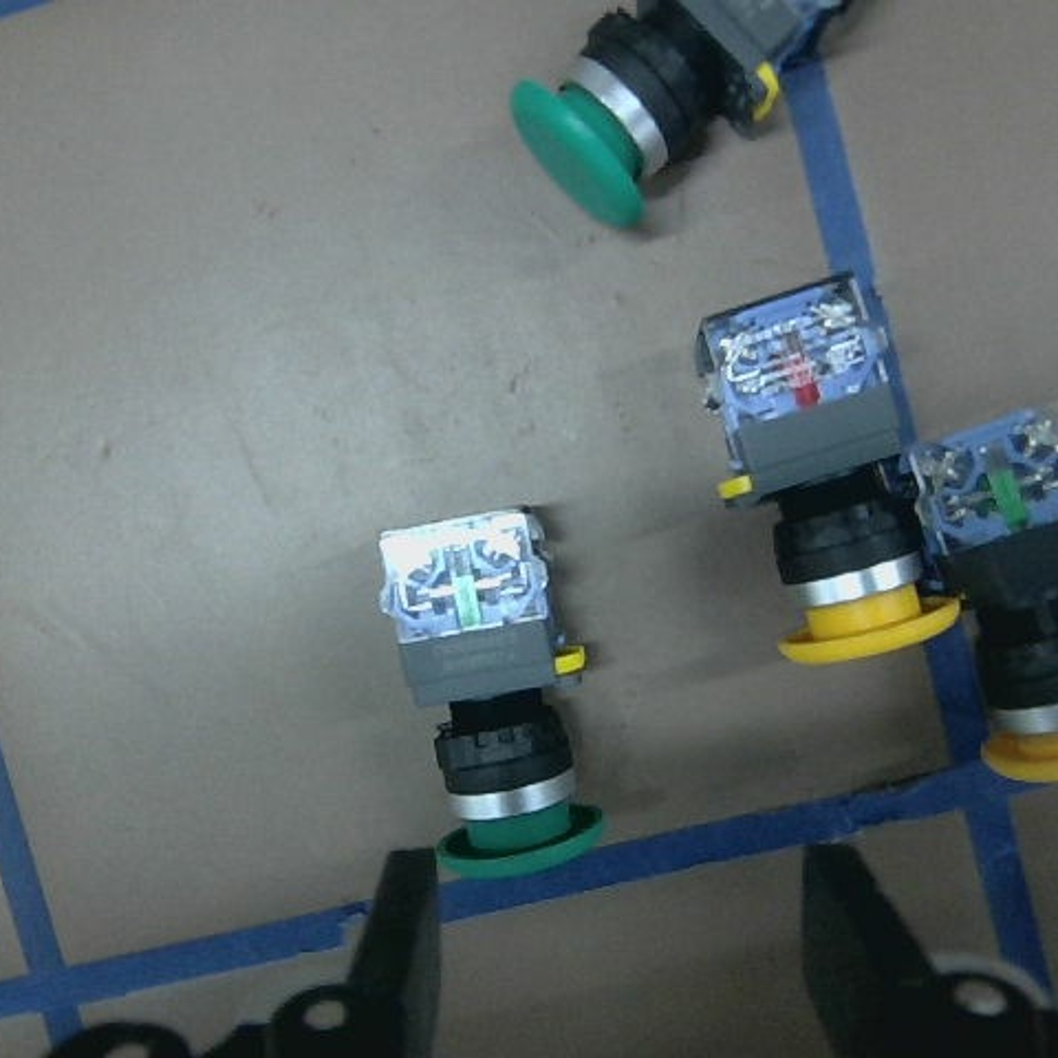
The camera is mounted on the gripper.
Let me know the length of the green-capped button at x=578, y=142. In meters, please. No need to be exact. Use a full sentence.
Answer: The maximum extent of the green-capped button at x=578, y=142 is roughly 0.04 m.
